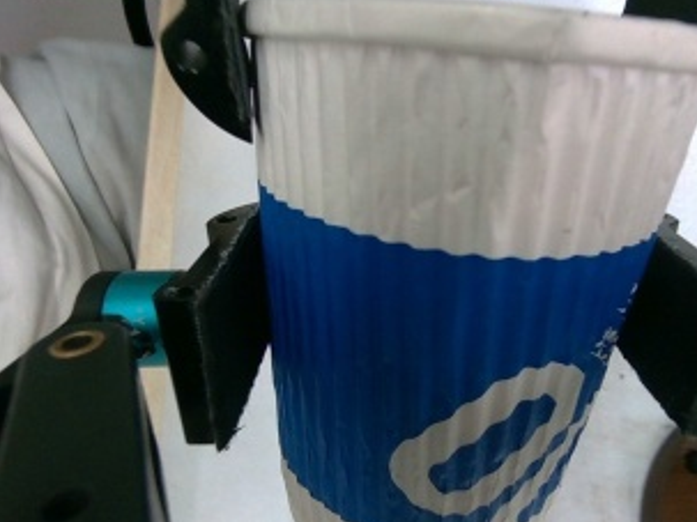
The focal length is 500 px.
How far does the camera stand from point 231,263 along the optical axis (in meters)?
0.077

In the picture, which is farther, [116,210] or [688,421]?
[116,210]

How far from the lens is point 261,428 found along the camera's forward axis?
0.187m

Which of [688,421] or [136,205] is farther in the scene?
[136,205]

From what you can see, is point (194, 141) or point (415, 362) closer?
point (415, 362)

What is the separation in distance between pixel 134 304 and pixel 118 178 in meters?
0.264

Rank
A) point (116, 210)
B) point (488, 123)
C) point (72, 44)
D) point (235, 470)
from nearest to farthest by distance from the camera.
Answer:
point (488, 123) < point (235, 470) < point (116, 210) < point (72, 44)

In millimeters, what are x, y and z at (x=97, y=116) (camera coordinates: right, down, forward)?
(-148, -86, 311)

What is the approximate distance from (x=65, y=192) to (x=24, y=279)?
6.4 cm

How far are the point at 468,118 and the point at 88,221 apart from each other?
294 millimetres

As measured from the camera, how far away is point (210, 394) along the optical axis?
0.228 ft

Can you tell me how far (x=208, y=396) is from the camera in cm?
6.9

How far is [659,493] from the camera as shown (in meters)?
0.179

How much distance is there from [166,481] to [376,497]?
0.412 feet

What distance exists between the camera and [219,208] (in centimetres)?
20.8

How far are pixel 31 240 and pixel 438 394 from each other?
0.844ft

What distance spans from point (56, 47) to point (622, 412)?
0.384m

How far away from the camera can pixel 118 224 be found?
30.9cm

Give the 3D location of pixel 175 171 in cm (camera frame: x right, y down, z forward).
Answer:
(-7.0, -3.7, 21.2)

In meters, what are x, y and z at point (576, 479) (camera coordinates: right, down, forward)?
(0.089, 0.086, 0.187)

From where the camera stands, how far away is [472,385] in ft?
0.215

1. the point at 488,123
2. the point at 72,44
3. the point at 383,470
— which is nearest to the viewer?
the point at 488,123

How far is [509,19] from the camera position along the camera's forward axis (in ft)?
0.155
